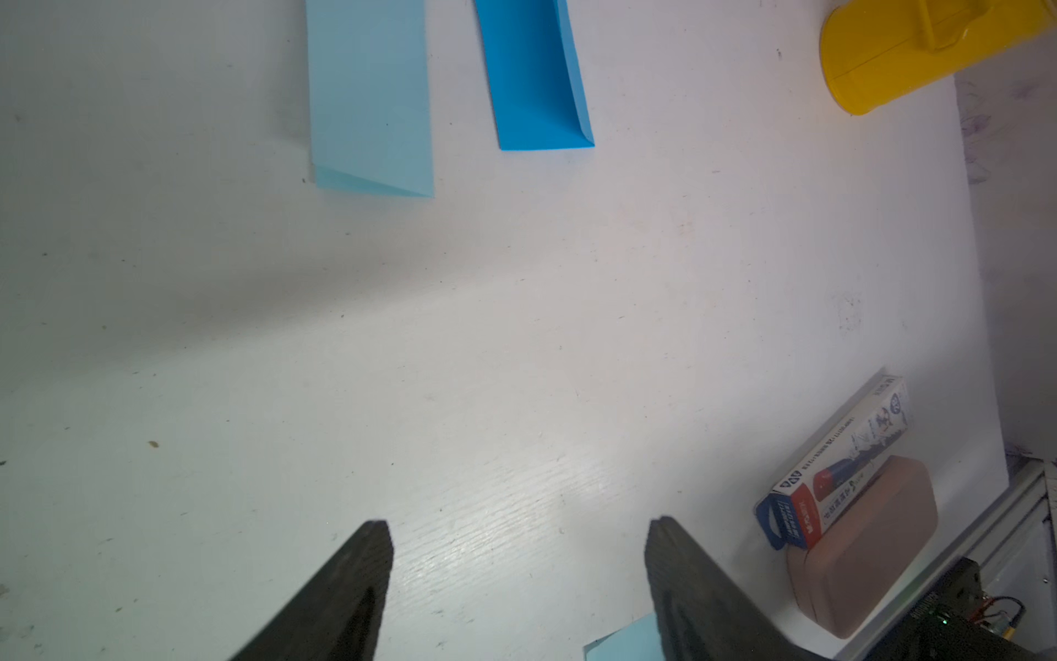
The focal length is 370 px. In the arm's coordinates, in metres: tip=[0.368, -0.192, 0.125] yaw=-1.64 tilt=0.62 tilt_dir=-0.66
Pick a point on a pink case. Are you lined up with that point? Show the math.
Pink case: at (864, 548)
Where the gripper would land if it went straight down: (443, 431)
Error right in the picture ≈ 0.333 m
Error up in the picture ≈ -0.110 m
Picture right, in the arm's axes = (cos(yaw), sin(yaw)) = (cos(-1.64), sin(-1.64)) = (-0.069, -0.998)
Picture up, in the arm's axes = (-sin(yaw), cos(yaw)) = (0.998, -0.069)
Move = error right × picture right + error up × picture up = 0.333 × (-0.069, -0.998) + (-0.110) × (0.998, -0.069) = (-0.133, -0.325) m
Goal = tip + move = (0.368, -0.192) + (-0.133, -0.325) = (0.235, -0.517) m
Distance to move = √((-0.133)² + (-0.325)²) = 0.351 m
Lined up (within 0.02 m)? 0.351 ≥ 0.02, so no
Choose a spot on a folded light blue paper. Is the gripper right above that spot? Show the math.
Folded light blue paper: at (369, 98)
Where the gripper would land if it went straight down: (443, 431)
Error right in the picture ≈ -0.039 m
Error up in the picture ≈ 0.150 m
Picture right, in the arm's axes = (cos(yaw), sin(yaw)) = (cos(-1.64), sin(-1.64)) = (-0.069, -0.998)
Picture up, in the arm's axes = (-sin(yaw), cos(yaw)) = (0.998, -0.069)
Move = error right × picture right + error up × picture up = -0.039 × (-0.069, -0.998) + 0.150 × (0.998, -0.069) = (0.152, 0.029) m
Goal = tip + move = (0.368, -0.192) + (0.152, 0.029) = (0.520, -0.163) m
Distance to move = √(0.152² + 0.029²) = 0.155 m
Lined up (within 0.02 m)? 0.155 ≥ 0.02, so no
